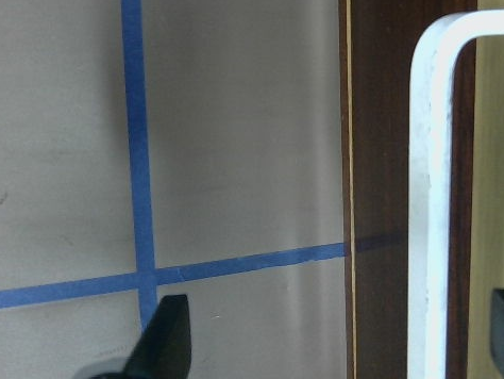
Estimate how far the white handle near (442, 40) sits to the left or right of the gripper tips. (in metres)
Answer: Best guess: 0.029 metres to the right.
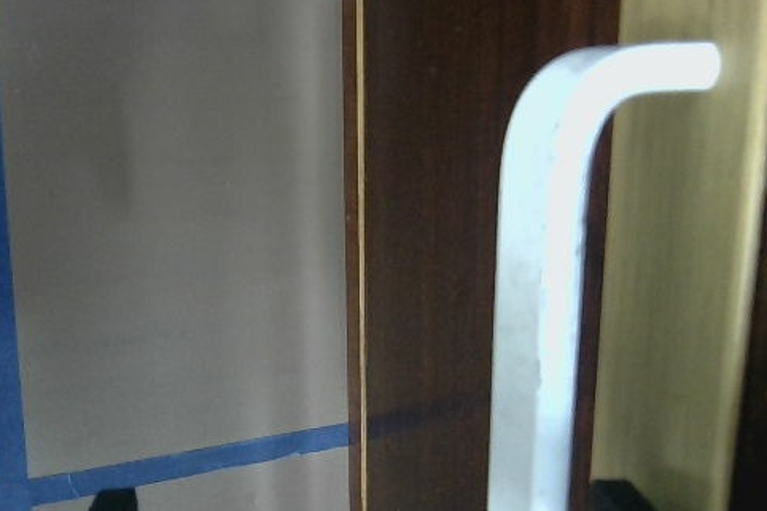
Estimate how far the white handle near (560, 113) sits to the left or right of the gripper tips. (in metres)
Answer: Best guess: 0.026 metres to the right.
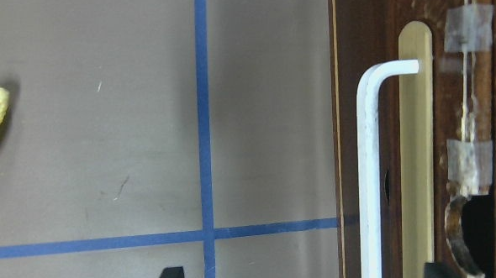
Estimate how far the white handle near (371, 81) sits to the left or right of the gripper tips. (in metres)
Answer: Best guess: 0.040 metres to the right.
